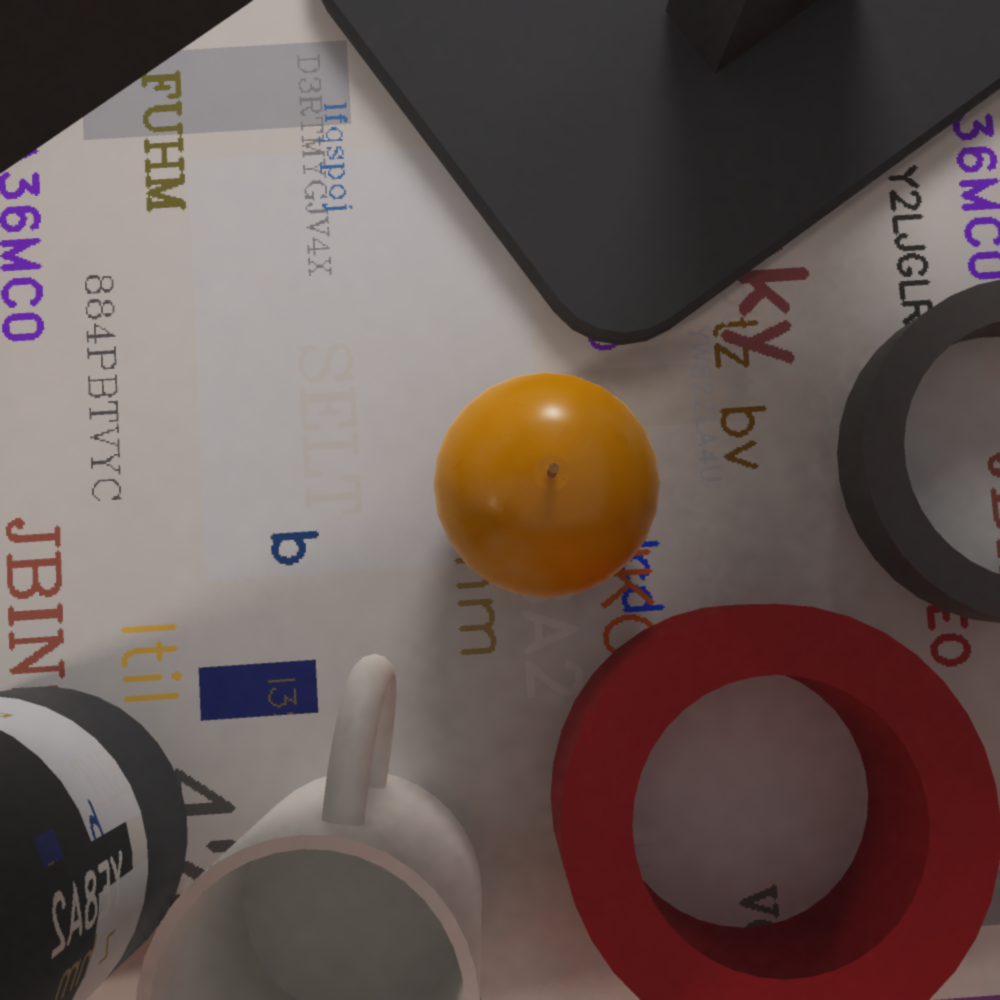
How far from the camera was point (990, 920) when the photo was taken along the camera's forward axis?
33.9 cm

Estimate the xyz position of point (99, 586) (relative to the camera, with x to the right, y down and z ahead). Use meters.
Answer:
(-0.120, 0.026, 0.346)

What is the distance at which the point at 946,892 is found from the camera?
293mm

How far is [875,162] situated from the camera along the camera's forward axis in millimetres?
351

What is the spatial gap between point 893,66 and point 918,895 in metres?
0.24

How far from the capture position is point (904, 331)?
0.33m

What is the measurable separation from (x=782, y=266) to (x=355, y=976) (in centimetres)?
24.7

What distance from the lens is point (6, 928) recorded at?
213 mm

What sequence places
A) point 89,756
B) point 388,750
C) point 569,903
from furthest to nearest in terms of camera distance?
point 569,903, point 388,750, point 89,756

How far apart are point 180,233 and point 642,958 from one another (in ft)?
0.81

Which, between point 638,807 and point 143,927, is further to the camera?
point 638,807

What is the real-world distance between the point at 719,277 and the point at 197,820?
224mm

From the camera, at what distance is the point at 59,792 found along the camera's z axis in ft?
0.85

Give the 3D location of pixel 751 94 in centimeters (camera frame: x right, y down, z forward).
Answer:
(7.7, -12.4, 35.2)

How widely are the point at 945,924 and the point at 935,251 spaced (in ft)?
0.65

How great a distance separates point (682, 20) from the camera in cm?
34.9

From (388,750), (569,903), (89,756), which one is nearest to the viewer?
(89,756)

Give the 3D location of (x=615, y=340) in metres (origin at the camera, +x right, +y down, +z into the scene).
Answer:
(0.035, -0.048, 0.348)

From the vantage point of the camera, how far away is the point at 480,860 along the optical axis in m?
0.34

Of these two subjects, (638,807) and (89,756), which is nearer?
(89,756)

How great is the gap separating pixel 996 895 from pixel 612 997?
11.7cm

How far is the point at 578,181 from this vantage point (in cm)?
34.9
